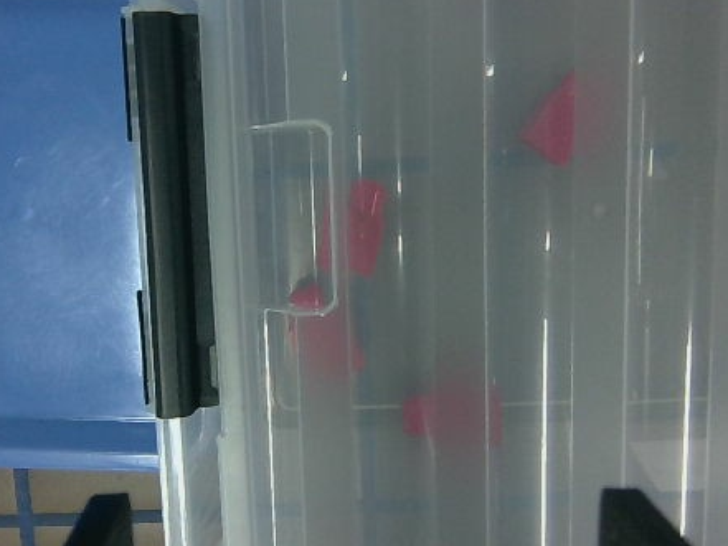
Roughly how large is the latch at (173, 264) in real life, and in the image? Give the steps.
Physical span: about 17.0 cm
Edge pixels: (159, 10), (182, 415)
Span in the image = sqrt((182 - 159)^2 + (415 - 10)^2) = 406 px
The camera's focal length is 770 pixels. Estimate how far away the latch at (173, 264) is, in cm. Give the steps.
Depth = focal length * physical span / span in the image = 770 * 17.0 / 406 = 32.2 cm
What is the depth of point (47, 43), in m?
0.490
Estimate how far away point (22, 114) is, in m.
0.497
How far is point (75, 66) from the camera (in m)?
0.491
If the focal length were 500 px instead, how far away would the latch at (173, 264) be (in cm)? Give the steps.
Depth = focal length * physical span / span in the image = 500 * 17.0 / 406 = 20.9 cm
